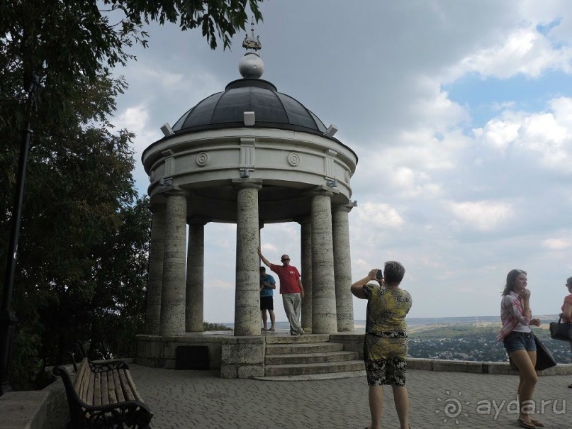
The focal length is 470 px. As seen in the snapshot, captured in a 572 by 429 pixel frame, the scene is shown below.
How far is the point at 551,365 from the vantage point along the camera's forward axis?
6.08m

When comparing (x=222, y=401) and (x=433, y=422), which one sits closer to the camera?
(x=433, y=422)

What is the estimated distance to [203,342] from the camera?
11719mm

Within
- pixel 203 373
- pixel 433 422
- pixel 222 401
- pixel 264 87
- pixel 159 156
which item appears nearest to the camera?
pixel 433 422

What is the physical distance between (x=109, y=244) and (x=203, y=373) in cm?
1260

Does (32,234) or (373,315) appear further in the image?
(32,234)

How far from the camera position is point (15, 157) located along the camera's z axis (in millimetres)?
9945

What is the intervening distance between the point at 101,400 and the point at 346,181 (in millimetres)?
10616

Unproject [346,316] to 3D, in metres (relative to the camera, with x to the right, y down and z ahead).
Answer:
(1.88, 3.15, 14.35)

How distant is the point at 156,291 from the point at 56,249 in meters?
3.14

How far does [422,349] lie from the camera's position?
621 inches

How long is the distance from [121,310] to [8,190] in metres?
13.0

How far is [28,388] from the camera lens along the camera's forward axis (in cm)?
1396

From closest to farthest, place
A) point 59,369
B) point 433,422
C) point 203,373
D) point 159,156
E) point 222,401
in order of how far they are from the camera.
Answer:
point 59,369 < point 433,422 < point 222,401 < point 203,373 < point 159,156

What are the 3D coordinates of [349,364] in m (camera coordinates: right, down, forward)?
(1.45, 3.44, 10.66)

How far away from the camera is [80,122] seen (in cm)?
1495

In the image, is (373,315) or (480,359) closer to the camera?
(373,315)

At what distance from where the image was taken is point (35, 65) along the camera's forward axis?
22.6ft

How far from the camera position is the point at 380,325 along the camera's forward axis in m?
5.00

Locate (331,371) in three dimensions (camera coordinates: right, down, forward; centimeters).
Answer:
(102, 355, 1051)

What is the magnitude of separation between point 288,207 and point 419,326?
1741 inches

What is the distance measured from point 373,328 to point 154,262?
10904 mm

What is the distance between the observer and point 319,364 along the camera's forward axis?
10.5 metres
